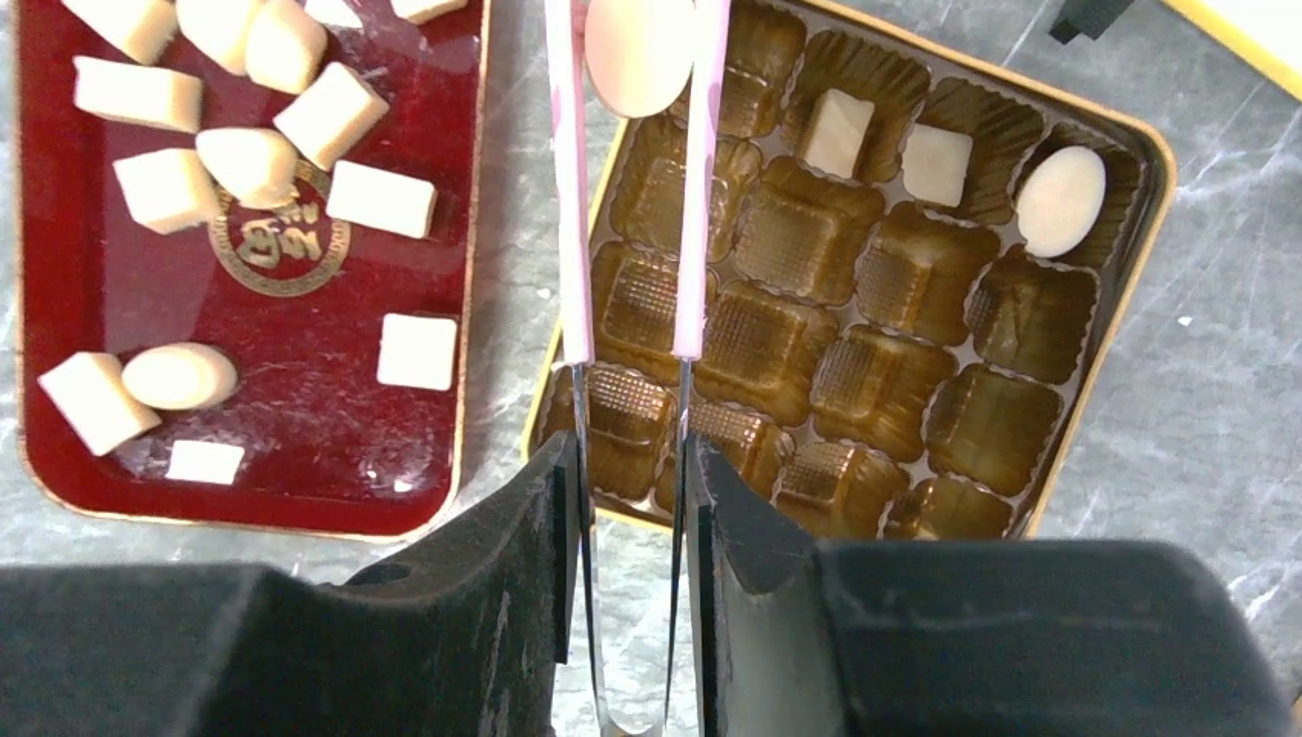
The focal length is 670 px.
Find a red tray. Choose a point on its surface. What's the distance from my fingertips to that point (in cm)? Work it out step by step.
Where the fingertips would meet: pixel (637, 449), depth ≈ 14.9 cm
Red tray: pixel (350, 441), depth ≈ 27.5 cm
Forward = object depth - fingertip depth = 27.5 - 14.9 = 12.6 cm
Right of the fingertips ≈ -12.4 cm
Down from the fingertips ≈ 1.3 cm
Straight-line distance = √(forward² + right² + down²) = √(12.6² + (-12.4)² + 1.3²) = 17.7 cm
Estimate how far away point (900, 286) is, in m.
0.27
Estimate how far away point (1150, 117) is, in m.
0.27
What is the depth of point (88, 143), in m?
0.26
